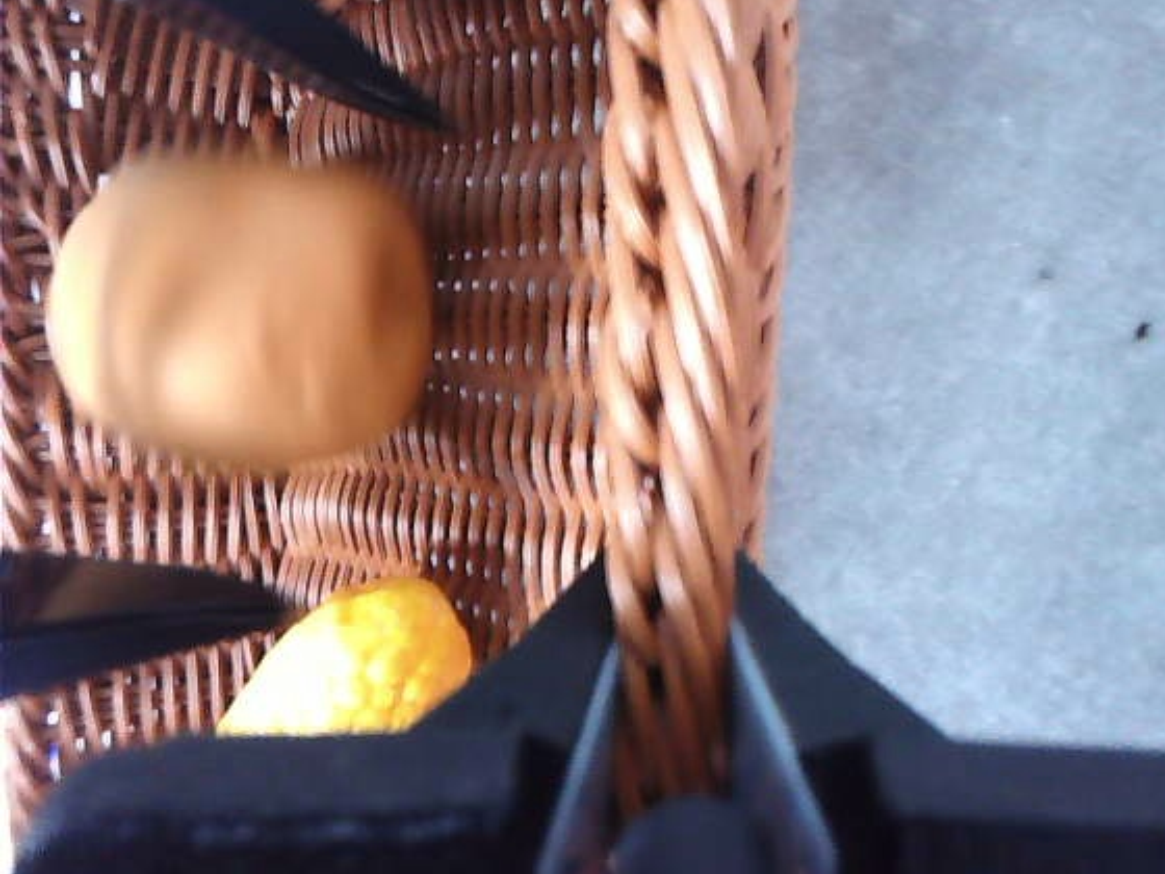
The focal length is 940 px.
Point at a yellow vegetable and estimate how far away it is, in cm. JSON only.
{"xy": [356, 664], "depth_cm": 17.3}
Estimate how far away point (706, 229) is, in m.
0.099
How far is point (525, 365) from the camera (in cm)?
19.1
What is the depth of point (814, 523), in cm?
24.4
